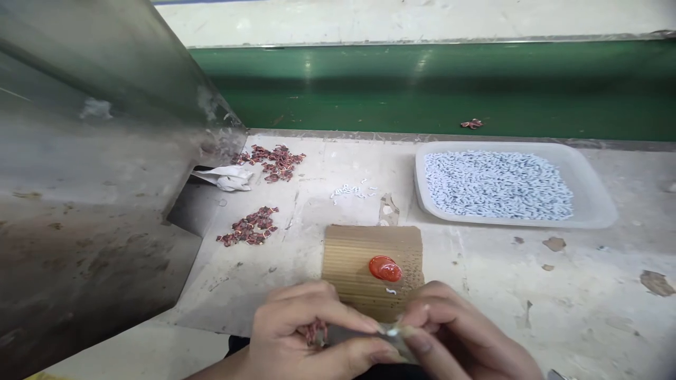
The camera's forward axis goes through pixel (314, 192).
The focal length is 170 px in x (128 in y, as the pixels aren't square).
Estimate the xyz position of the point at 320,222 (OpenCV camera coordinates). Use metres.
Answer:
(0.010, 0.064, 0.267)

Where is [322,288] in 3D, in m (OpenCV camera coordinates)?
(0.006, 0.104, 0.137)

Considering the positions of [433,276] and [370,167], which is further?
[370,167]

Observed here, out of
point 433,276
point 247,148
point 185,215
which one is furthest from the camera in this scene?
point 247,148

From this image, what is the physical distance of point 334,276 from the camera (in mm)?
232

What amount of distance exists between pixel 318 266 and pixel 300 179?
18.5 cm

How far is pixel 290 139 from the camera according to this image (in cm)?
33.1

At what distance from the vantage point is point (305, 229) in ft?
0.868

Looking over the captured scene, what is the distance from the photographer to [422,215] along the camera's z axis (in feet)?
0.861

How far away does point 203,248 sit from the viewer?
0.265 metres

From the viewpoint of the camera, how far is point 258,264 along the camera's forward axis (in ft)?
0.818

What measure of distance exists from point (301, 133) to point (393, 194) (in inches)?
9.26

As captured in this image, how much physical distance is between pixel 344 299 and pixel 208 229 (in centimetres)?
24.6

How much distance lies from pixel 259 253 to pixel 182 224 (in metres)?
0.156

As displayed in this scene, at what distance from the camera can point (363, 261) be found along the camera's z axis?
9.32 inches

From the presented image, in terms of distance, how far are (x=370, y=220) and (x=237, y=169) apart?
9.59 inches

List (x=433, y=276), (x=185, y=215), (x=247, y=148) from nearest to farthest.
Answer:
(x=433, y=276) < (x=185, y=215) < (x=247, y=148)

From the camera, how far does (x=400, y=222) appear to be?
25.9 centimetres

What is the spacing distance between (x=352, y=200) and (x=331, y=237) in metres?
0.085

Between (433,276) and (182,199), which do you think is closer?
(433,276)

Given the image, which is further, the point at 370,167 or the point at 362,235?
the point at 370,167

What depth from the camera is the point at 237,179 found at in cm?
27.5

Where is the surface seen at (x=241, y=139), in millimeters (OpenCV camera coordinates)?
(-142, -138, 327)
